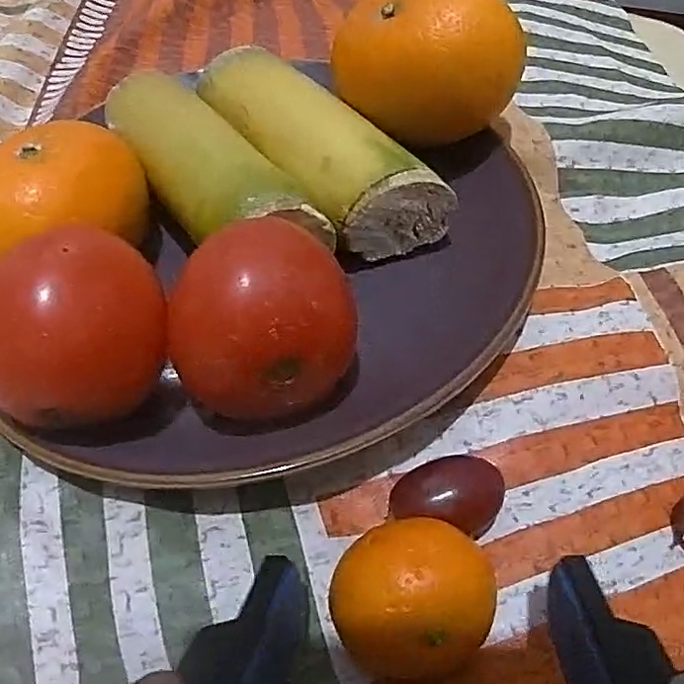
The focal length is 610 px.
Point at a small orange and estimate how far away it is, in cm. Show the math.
Location: (413, 592)
Opposite edges: (329, 598), (496, 598)
Apparent span = 496 - 329 = 167 px
Physical span ≈ 3.3 cm
Depth = focal length × physical span / apparent span = 610 × 3.3 / 167 = 12.1 cm
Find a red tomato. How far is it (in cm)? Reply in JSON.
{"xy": [72, 311], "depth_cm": 10.9}
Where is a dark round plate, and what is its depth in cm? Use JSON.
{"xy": [440, 311], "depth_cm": 16.8}
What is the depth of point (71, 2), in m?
0.229
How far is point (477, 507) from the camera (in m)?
0.138
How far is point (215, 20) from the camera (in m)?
0.257
